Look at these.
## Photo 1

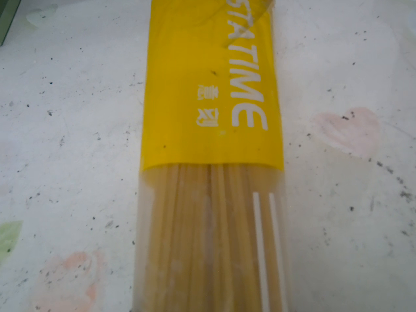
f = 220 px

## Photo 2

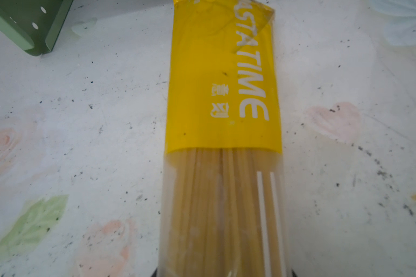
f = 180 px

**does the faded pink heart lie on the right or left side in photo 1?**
Right.

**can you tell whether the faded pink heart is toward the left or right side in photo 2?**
Right.

